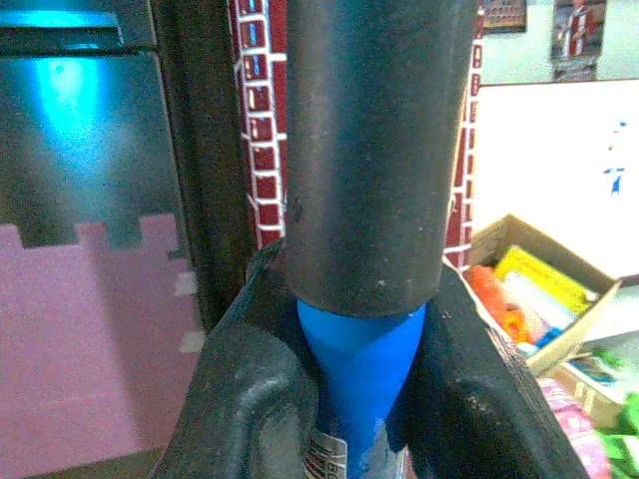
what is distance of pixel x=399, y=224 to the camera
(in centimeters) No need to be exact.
Somewhere near 5cm.

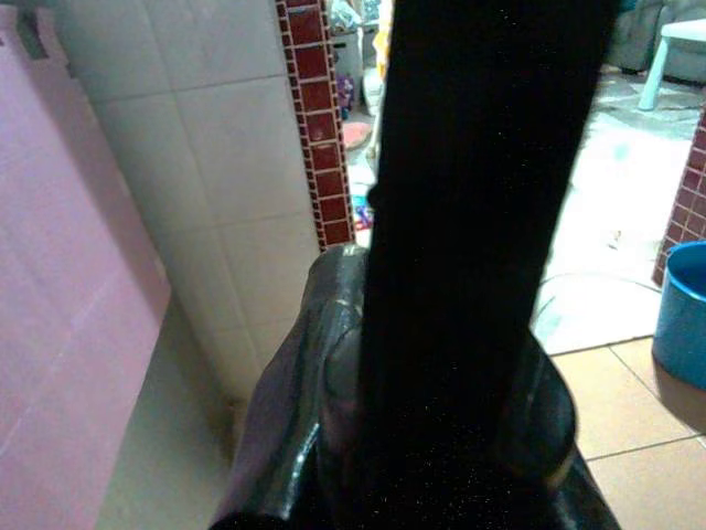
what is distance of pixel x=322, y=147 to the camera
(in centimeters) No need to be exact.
Somewhere near 79cm.

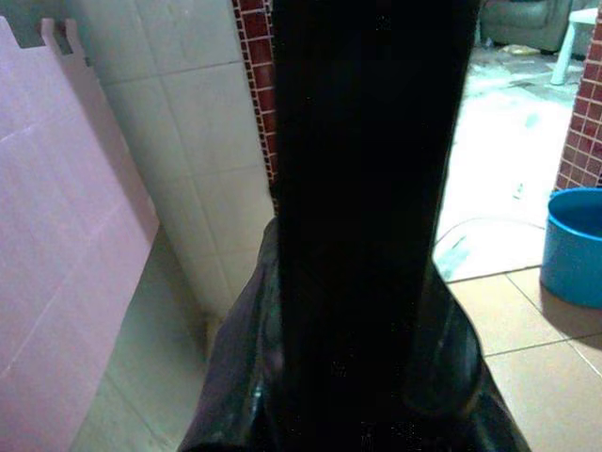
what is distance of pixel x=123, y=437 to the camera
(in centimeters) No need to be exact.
Somewhere near 55cm.

